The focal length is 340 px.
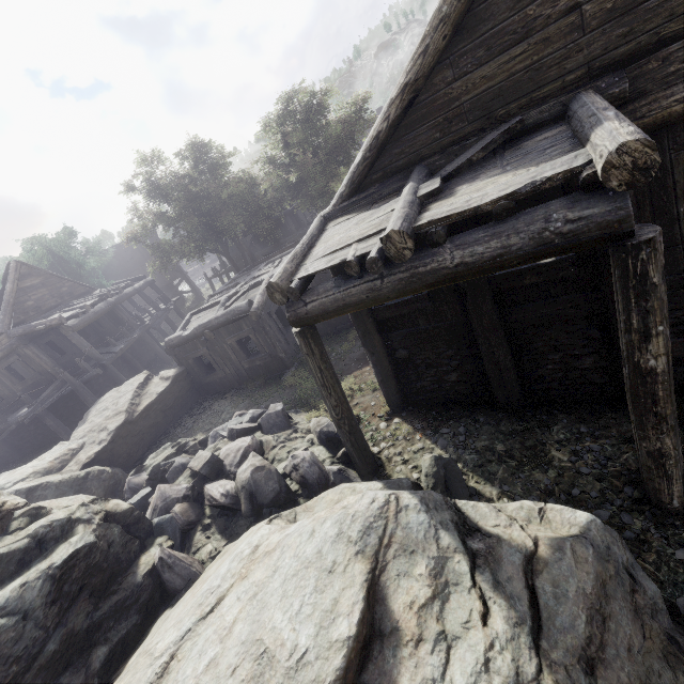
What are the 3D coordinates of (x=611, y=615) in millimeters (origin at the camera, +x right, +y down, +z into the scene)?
(2686, 2718, 3404)

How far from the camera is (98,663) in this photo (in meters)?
4.79

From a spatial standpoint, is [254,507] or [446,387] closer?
[254,507]

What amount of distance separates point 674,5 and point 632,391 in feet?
14.4

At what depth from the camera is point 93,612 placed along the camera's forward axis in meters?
5.25

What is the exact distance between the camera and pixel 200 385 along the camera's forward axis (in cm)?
1477

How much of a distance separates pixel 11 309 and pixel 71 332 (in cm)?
343

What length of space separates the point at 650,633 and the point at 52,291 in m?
26.6

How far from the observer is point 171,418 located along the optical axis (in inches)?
542

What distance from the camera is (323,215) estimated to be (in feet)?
22.7

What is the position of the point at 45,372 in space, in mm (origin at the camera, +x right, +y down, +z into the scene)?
(-14512, 1490, 16734)

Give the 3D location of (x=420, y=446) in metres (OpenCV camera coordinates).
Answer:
(1.66, 2.21, 7.24)

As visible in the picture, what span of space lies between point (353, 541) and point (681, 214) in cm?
615

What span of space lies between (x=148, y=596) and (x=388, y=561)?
4.56m

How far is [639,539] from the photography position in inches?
175

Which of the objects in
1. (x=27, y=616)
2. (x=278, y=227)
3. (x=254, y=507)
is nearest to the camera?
(x=27, y=616)

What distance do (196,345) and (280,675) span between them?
477 inches

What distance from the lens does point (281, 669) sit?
334 cm

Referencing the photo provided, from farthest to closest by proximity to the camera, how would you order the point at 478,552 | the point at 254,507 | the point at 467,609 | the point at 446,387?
the point at 446,387 > the point at 254,507 > the point at 478,552 > the point at 467,609

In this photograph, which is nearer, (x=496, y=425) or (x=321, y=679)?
(x=321, y=679)

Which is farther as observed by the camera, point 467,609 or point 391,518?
point 391,518

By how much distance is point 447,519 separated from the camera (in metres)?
4.21

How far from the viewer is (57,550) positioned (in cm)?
525
